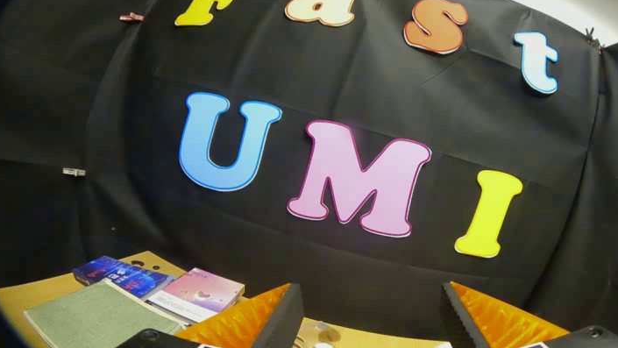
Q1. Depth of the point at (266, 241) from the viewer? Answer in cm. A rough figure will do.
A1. 84

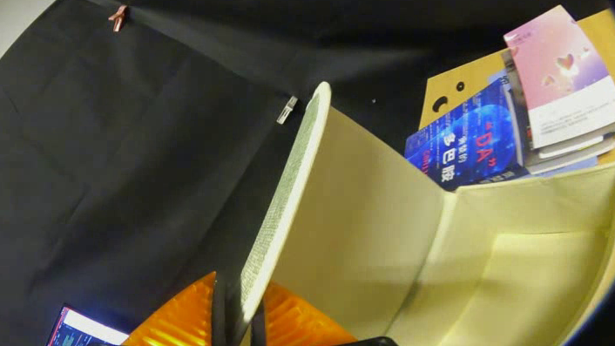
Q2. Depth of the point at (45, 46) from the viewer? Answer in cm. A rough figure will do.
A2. 63

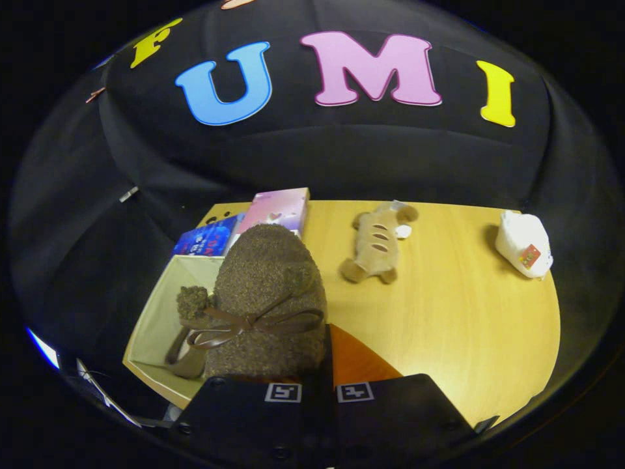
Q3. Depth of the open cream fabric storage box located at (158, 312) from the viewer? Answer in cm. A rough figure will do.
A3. 29

